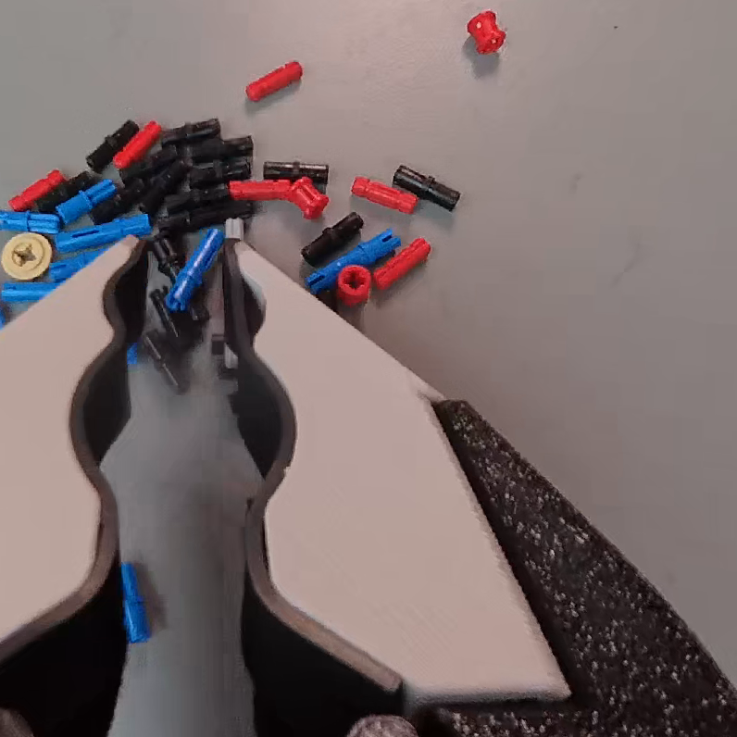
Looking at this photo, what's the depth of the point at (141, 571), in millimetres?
Somewhere near 157 mm.
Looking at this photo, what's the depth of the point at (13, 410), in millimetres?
Somewhere near 86 mm.
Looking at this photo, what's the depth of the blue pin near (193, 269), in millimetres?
Somewhere near 169 mm.
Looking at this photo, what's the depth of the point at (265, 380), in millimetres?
Somewhere near 100 mm.
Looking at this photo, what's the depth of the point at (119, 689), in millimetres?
Somewhere near 149 mm.
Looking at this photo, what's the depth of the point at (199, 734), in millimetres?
Somewhere near 150 mm.
